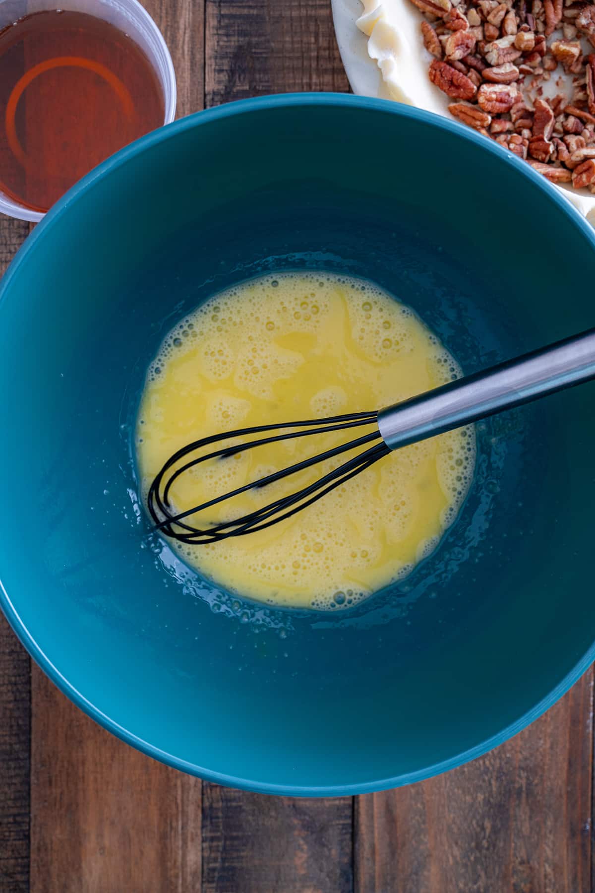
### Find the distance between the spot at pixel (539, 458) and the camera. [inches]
about 17.0 in

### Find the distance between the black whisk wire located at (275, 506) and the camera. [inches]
about 17.3 in

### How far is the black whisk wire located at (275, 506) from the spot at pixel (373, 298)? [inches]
about 3.7 in

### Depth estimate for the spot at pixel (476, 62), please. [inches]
about 16.7 in

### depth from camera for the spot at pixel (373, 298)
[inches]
about 17.9 in

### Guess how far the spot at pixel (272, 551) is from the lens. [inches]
about 17.9 in

